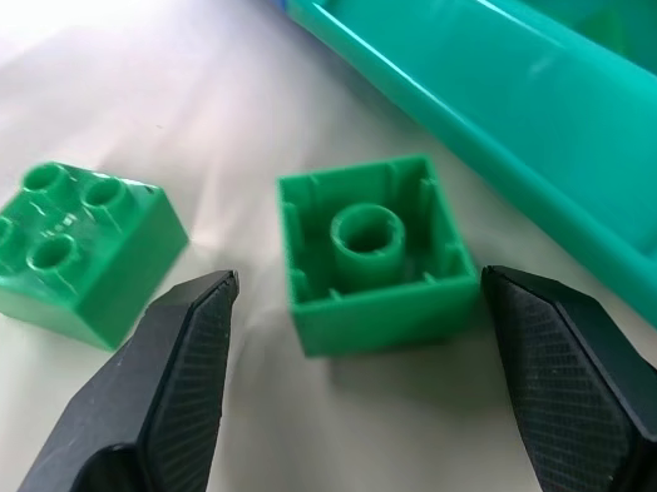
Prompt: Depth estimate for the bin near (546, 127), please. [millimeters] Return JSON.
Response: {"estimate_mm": 72}

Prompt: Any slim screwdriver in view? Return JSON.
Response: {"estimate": false}

